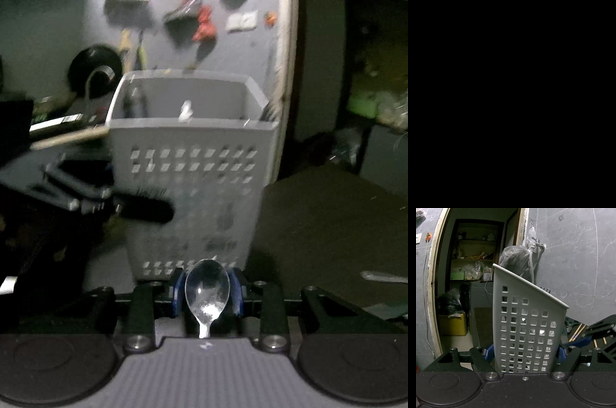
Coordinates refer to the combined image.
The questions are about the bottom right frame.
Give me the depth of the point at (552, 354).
11.0 cm

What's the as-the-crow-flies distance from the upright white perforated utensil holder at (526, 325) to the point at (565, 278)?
62.9 cm

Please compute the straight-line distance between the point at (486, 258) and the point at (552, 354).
211.8 cm

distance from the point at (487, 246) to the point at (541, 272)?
153.6 cm

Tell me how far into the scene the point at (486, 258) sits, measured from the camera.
191.8 cm

